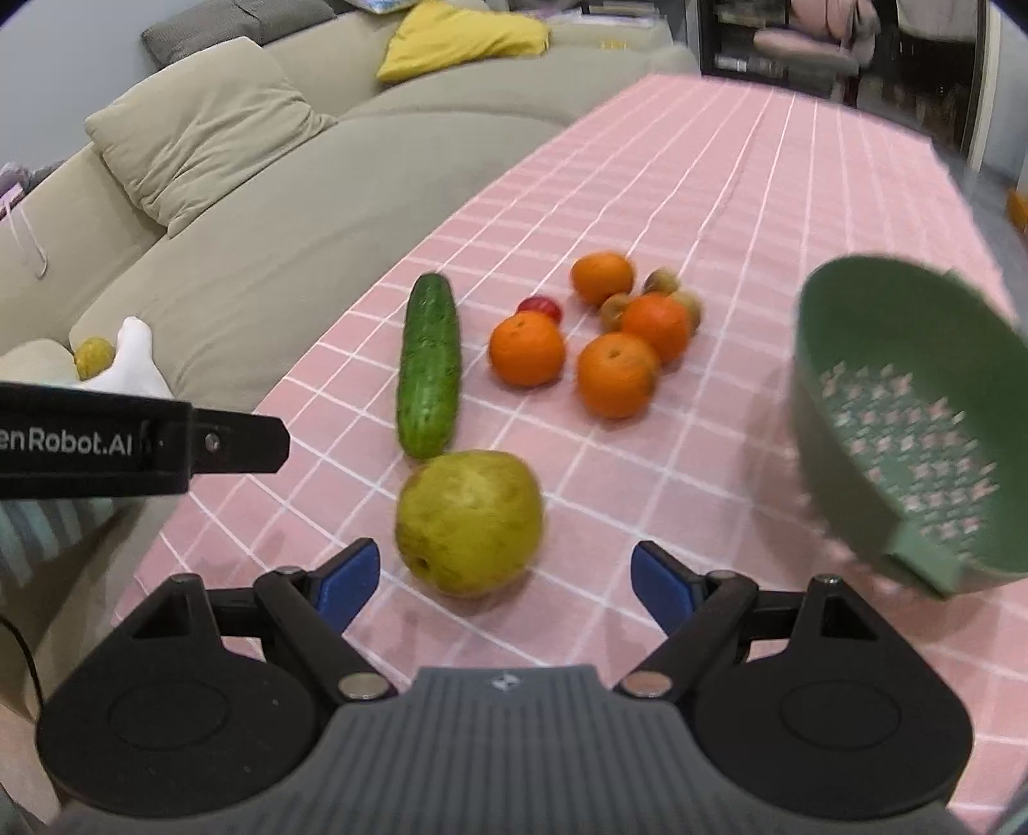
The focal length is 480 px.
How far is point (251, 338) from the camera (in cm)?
38.3
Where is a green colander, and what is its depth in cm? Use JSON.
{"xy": [912, 424], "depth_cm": 22.3}
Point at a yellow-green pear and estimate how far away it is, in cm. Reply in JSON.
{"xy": [468, 521], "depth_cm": 17.9}
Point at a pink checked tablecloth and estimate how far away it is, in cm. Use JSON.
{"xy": [739, 193], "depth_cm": 39.9}
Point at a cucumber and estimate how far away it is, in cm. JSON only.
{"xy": [428, 367], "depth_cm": 26.4}
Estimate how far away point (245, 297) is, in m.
0.418
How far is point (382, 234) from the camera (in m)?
0.454
